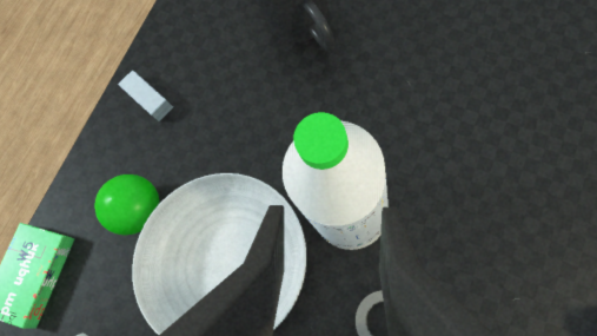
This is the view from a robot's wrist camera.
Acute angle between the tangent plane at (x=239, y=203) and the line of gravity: 55 deg
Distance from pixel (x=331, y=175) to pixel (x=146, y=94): 11.8 in
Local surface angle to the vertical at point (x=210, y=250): 90 deg
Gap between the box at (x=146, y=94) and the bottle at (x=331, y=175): 7.1 in
